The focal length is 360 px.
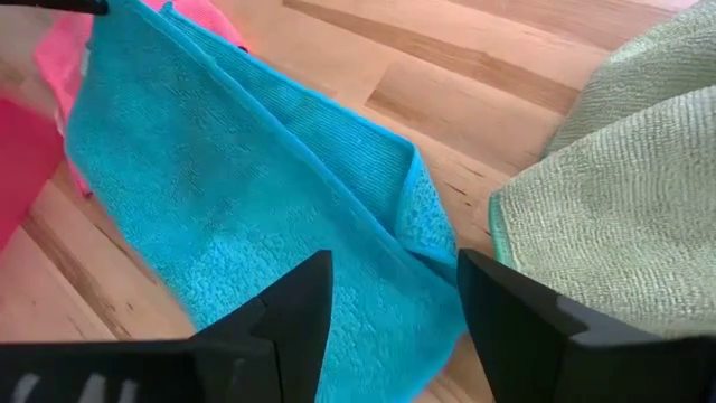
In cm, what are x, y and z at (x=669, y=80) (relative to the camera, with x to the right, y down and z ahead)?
(12.4, -5.0, 14.5)

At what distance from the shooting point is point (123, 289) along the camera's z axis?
0.848 ft

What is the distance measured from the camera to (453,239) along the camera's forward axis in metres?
0.197

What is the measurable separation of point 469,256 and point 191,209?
0.212 m

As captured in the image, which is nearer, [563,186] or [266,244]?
[563,186]

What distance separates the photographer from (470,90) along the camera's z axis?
21.8 cm

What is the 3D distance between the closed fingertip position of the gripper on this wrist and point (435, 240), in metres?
0.086

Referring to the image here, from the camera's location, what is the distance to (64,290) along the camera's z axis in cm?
27.5

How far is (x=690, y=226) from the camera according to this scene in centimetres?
13.4

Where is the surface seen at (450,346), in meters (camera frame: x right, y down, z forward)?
(0.043, 0.072, 0.182)

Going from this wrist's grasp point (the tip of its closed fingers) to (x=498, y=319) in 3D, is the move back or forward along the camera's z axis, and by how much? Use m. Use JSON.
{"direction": "back", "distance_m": 0.029}

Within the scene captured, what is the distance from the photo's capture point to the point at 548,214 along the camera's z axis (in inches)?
5.86

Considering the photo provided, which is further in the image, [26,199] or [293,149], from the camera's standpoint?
[26,199]

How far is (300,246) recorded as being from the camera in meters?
0.219

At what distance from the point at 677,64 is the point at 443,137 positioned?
108 millimetres

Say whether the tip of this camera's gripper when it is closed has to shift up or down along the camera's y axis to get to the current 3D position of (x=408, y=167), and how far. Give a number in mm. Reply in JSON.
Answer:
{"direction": "up", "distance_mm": 39}

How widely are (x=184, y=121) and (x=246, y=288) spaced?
13.2 centimetres

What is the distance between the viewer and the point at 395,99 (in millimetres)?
231

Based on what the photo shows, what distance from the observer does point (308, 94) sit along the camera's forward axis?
0.784 ft

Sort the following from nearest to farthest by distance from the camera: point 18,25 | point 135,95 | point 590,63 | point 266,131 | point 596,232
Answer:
point 596,232 < point 590,63 < point 266,131 < point 135,95 < point 18,25

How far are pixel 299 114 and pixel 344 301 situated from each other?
122 mm

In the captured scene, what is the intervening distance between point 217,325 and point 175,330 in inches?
8.23

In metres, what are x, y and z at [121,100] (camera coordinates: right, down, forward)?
(-0.189, -0.080, 0.280)

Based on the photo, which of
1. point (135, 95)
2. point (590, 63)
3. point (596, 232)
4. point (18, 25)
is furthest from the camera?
point (18, 25)

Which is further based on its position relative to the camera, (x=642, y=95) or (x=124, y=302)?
(x=124, y=302)

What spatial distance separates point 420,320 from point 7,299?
335 mm

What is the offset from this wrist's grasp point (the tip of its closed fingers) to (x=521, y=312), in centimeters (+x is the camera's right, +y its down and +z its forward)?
(2.0, 0.3, -3.9)
